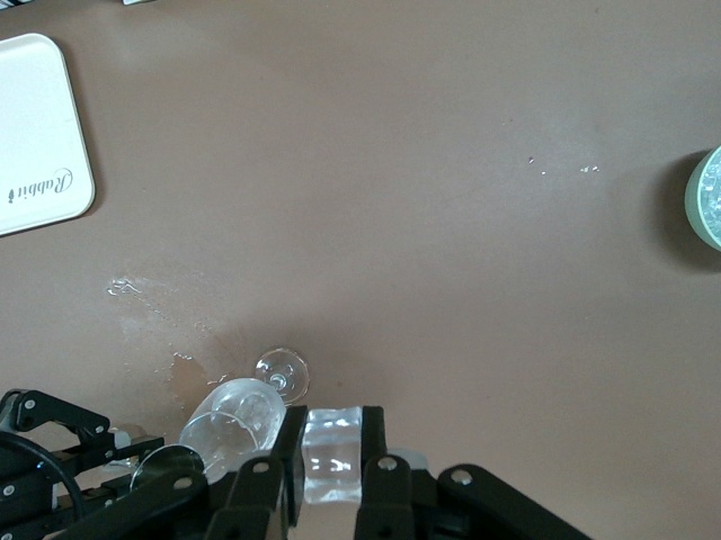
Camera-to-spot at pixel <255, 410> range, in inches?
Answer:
Roughly 14.5 in.
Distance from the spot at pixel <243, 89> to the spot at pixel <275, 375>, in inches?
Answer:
Roughly 13.1 in.
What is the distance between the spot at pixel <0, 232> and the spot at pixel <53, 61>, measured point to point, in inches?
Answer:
Roughly 8.5 in.
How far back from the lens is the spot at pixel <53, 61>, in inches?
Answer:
Roughly 20.1 in.
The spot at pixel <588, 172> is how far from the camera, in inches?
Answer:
Roughly 18.9 in.
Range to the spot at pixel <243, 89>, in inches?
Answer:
Roughly 19.8 in.
